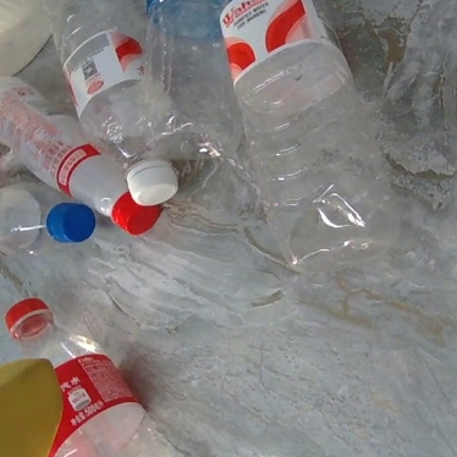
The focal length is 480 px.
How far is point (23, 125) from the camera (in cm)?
37.6
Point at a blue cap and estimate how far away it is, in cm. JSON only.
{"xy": [70, 220], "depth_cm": 35.0}
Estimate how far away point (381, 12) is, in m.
0.291
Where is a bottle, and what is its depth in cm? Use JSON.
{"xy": [325, 192], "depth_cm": 22.8}
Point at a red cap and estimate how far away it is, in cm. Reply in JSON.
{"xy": [132, 216], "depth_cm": 33.8}
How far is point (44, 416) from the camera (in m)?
0.089
